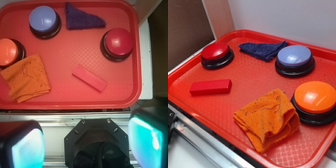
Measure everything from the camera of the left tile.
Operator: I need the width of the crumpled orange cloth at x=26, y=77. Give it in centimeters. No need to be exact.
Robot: 10cm.
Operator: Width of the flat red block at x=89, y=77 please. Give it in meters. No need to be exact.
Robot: 0.03m.
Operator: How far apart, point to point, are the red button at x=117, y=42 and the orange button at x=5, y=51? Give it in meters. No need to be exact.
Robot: 0.27m.
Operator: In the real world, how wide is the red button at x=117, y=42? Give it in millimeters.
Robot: 73mm.
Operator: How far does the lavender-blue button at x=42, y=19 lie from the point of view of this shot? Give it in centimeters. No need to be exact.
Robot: 27cm.
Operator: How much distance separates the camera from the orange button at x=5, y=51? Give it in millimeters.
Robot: 260mm.
